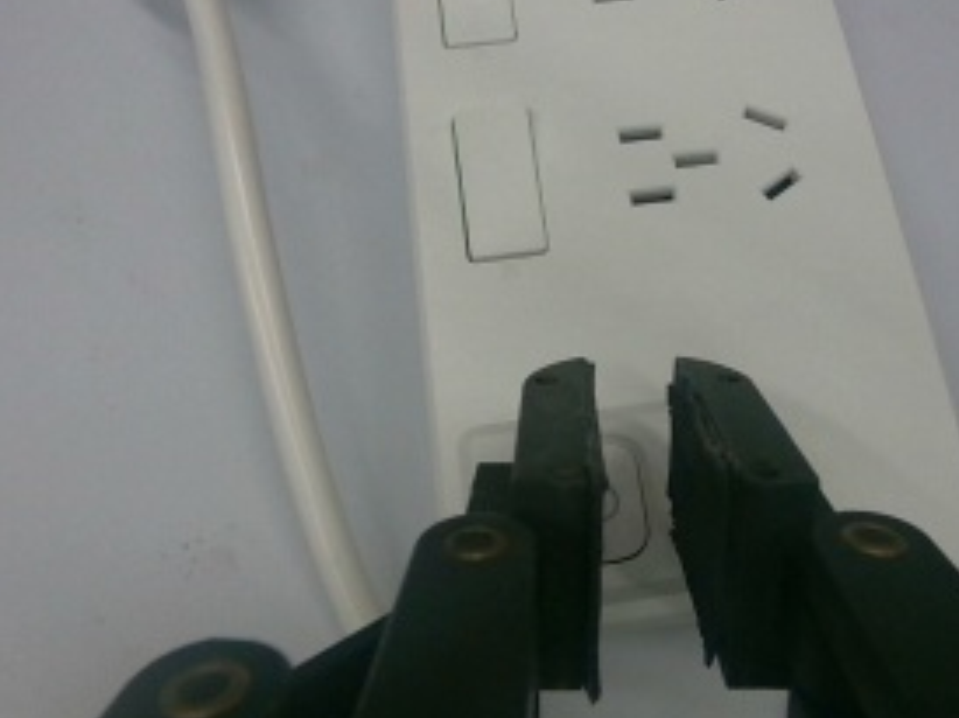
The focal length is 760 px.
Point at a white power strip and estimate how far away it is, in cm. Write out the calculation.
Pixel: (656, 215)
Opposite edges: (423, 285), (904, 243)
Size in pixels = sqrt((904 - 423)^2 + (285 - 243)^2) = 483 px
Actual size: about 8.2 cm
Distance = focal length * actual size / size in pixels = 760 * 8.2 / 483 = 12.9 cm
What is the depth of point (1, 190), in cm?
15.9
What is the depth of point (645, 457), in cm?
9.8
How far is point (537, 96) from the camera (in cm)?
13.8
